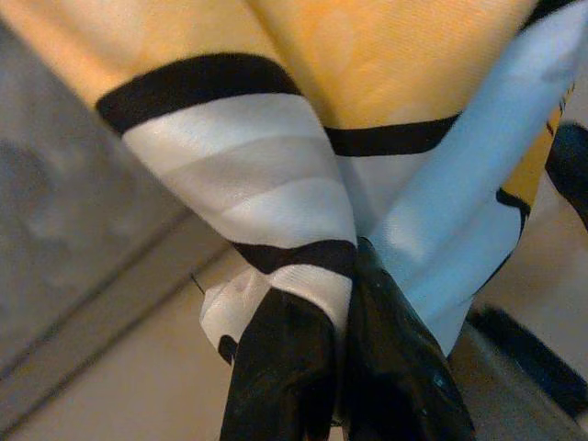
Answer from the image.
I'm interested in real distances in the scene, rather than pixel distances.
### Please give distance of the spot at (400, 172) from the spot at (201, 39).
5 centimetres

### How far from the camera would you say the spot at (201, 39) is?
6 centimetres

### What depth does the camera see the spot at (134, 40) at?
6 centimetres

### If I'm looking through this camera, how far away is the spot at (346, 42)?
8 centimetres

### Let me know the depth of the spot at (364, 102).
8 centimetres

